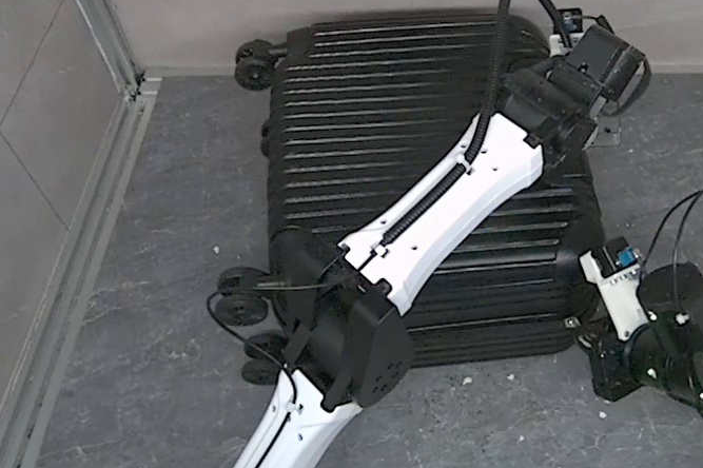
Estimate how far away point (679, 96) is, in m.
1.21
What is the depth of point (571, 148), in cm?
66.7
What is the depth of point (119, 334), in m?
0.95
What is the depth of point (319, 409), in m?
0.61
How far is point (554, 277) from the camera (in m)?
0.79
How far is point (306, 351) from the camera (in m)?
0.63
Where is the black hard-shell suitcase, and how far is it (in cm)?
(518, 286), 78.4 cm
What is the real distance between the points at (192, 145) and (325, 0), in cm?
29.4
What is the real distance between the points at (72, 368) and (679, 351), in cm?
71.5
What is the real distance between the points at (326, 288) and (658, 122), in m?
0.70
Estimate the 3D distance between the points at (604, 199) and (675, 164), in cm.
12.3
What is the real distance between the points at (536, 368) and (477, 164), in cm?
40.2
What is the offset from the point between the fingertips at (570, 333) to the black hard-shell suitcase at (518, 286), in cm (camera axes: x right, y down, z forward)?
-6.2, -6.3, -5.6
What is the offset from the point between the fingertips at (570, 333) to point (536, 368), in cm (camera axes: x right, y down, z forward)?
-2.8, 6.3, 8.3
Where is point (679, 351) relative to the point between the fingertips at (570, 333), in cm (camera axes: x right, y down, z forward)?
6.5, -3.1, -18.4
